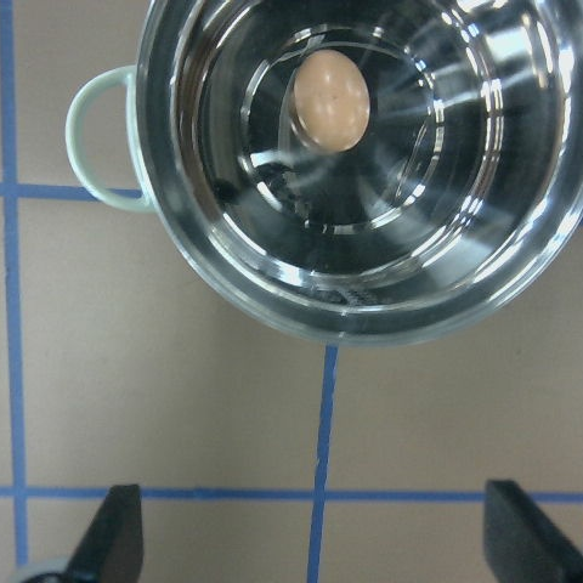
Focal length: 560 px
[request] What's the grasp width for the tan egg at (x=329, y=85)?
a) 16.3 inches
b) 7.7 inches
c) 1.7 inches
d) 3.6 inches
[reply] c)
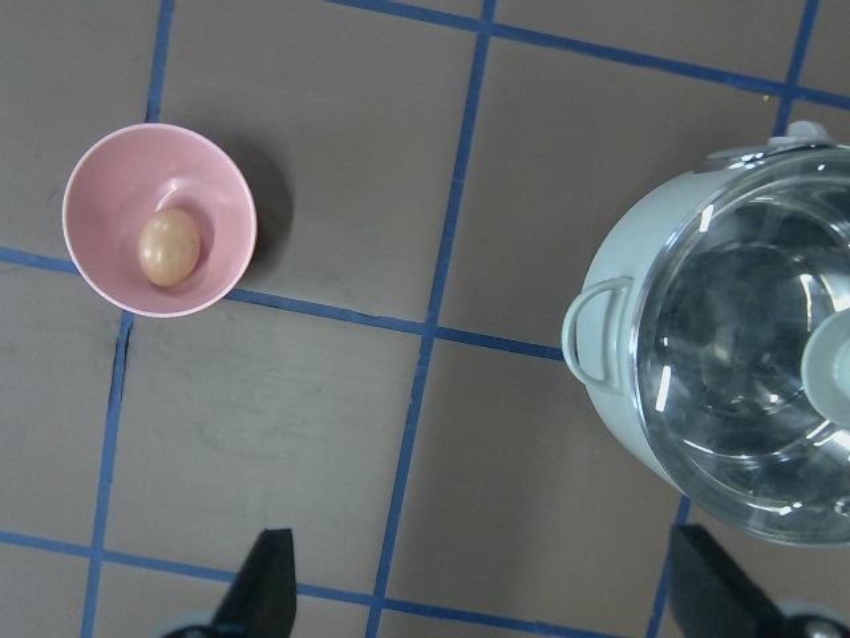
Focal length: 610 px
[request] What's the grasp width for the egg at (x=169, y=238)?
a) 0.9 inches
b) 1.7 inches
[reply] b)
